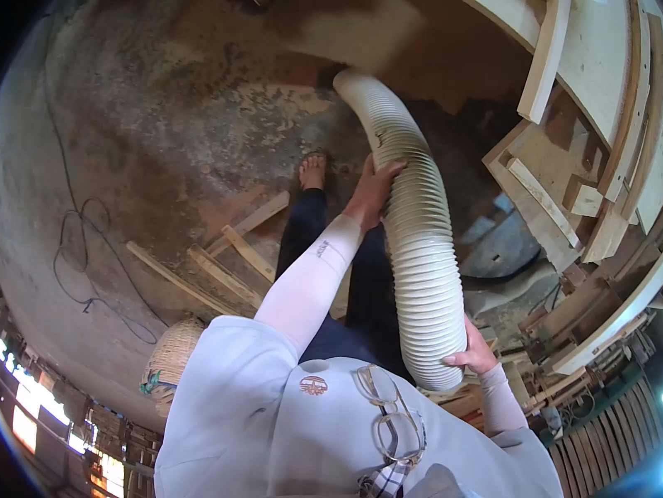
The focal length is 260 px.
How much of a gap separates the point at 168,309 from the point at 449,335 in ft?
6.301

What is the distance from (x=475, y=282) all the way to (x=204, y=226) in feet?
5.985

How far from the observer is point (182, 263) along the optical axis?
137.0 cm

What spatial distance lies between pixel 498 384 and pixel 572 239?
338 millimetres

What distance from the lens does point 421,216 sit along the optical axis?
41.2cm

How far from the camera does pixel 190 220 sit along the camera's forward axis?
1.215m

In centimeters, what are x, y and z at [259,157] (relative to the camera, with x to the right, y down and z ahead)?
(-32.2, -39.6, 104.3)

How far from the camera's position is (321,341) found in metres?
0.594

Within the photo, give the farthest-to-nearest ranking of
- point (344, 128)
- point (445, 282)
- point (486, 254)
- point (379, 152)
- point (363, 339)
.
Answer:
point (486, 254) > point (344, 128) > point (363, 339) > point (379, 152) > point (445, 282)

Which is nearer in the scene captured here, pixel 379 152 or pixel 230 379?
pixel 230 379

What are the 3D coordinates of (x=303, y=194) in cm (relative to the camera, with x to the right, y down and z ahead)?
(-12.2, -23.4, 107.8)

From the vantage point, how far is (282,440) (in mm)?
164

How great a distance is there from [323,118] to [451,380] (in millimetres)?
1006

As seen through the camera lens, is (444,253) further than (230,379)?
Yes

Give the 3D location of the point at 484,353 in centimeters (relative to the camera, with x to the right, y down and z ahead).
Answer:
(29.8, 20.8, 40.7)

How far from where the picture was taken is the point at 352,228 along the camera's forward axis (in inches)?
16.34

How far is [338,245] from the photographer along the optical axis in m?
0.401

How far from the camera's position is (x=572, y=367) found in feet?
1.824

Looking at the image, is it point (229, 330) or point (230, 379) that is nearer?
point (230, 379)

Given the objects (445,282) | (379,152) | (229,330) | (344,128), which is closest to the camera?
(229,330)

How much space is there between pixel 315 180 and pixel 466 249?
98.0 centimetres

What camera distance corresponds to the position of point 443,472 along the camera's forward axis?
157 millimetres

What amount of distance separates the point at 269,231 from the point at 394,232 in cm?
101.9
